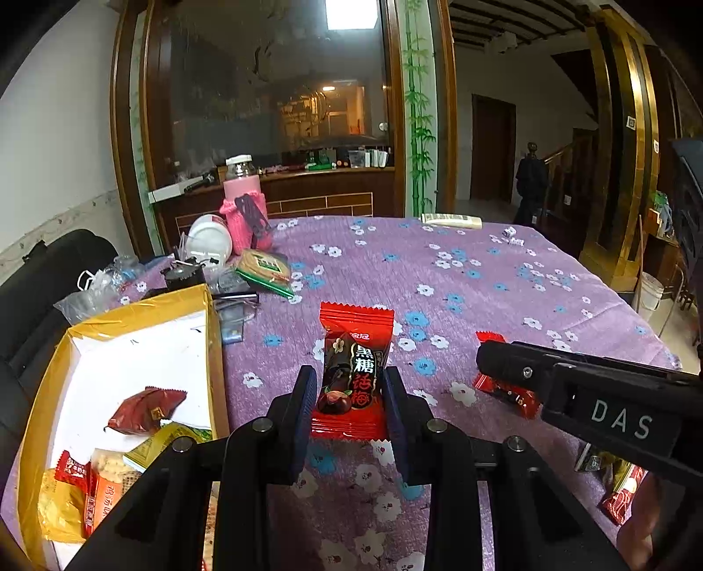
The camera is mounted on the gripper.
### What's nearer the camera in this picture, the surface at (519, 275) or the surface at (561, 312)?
the surface at (561, 312)

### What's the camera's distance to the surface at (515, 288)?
34.5 centimetres

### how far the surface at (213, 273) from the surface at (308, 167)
97.6 centimetres

